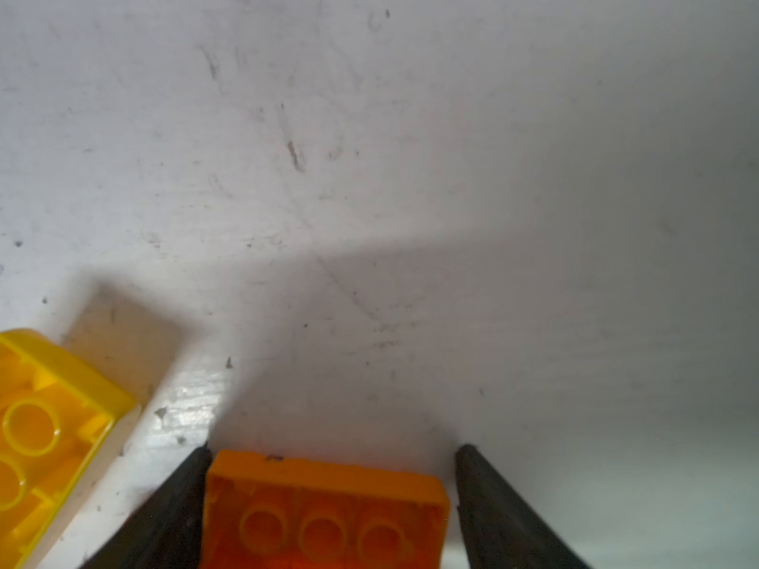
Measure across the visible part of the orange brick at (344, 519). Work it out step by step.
Actual span ~ 6.4 cm
Opposite edges: (203, 508), (446, 527)
Apparent span = sqrt((446 - 203)**2 + (527 - 508)**2) = 244 px
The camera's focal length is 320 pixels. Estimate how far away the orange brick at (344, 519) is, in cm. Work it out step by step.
Depth = focal length * actual span / apparent span = 320 * 6.4 / 244 = 8.4 cm
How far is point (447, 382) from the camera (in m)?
0.094
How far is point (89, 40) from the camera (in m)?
0.083
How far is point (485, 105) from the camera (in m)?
0.086
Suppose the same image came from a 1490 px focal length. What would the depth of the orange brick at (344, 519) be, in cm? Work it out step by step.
Depth = focal length * actual span / apparent span = 1490 * 6.4 / 244 = 39.1 cm
